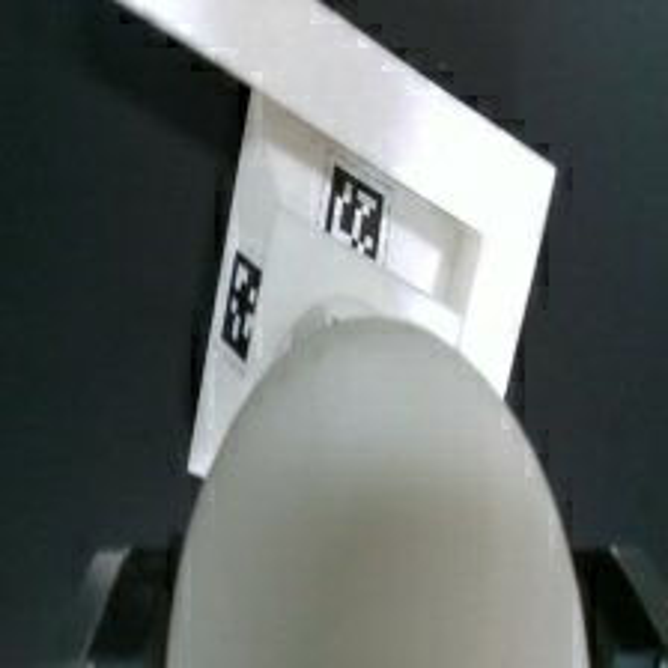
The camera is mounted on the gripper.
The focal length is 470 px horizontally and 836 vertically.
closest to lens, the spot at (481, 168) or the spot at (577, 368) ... The spot at (481, 168).
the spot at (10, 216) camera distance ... 7 inches.
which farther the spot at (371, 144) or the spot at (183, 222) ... The spot at (183, 222).
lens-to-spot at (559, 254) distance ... 8 inches.
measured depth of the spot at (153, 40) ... 7 inches.
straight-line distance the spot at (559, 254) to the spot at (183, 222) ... 6 inches.
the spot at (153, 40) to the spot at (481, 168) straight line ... 5 inches.
